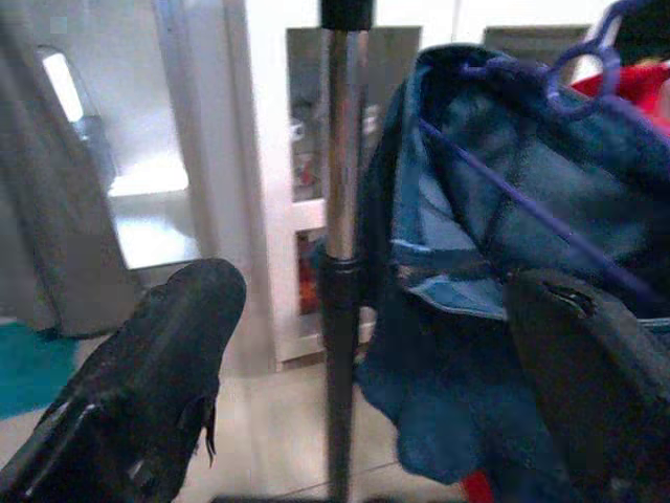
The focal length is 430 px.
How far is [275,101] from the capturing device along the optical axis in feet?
2.33

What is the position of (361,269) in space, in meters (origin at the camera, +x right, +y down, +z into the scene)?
(0.013, 0.010, 0.258)

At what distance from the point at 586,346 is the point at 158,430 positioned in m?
0.07

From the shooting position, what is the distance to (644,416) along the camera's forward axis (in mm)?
60

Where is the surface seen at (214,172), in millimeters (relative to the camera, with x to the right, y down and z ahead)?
(-319, -204, 1082)

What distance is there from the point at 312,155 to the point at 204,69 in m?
0.35

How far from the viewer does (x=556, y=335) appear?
7.9cm

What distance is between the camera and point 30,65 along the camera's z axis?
76.6 cm

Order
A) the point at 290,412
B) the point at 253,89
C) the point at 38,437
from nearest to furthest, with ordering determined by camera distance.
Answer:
the point at 38,437 → the point at 253,89 → the point at 290,412

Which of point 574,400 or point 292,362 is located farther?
point 292,362

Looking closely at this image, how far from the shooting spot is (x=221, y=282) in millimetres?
87

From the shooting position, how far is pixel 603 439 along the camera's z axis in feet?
0.22

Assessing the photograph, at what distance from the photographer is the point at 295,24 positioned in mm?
661

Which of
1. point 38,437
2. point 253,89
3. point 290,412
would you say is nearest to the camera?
point 38,437

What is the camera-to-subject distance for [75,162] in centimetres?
85.8

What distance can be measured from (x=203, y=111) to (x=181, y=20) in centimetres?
19.3

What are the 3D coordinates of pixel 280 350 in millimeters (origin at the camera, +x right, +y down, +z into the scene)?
(-139, 229, 1002)

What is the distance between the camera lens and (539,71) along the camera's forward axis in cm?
24.4

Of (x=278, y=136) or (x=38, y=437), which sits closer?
(x=38, y=437)

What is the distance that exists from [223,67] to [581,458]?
3.368 feet

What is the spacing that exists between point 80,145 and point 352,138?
848 millimetres

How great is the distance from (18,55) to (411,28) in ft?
2.29

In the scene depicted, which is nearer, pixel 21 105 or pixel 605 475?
pixel 605 475
